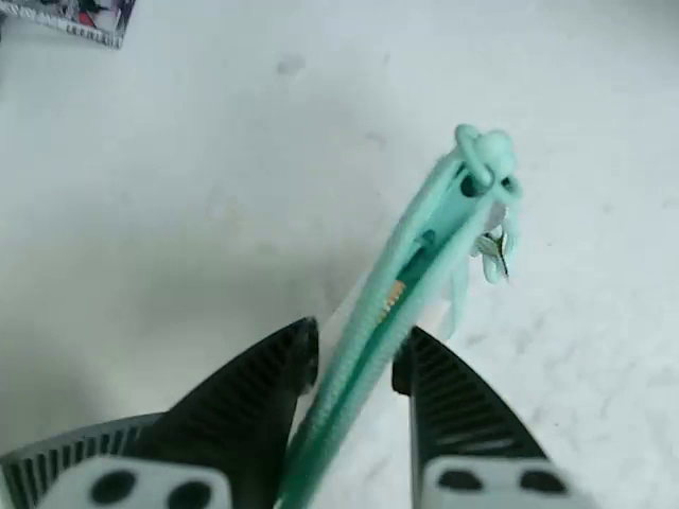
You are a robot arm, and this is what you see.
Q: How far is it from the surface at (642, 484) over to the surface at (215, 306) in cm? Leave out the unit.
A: 26.0
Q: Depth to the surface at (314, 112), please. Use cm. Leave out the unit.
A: 28.0
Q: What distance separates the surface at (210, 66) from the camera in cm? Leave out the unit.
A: 28.5
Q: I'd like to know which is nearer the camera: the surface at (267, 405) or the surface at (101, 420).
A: surface at (267, 405)
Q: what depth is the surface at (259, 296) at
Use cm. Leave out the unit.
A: 27.8
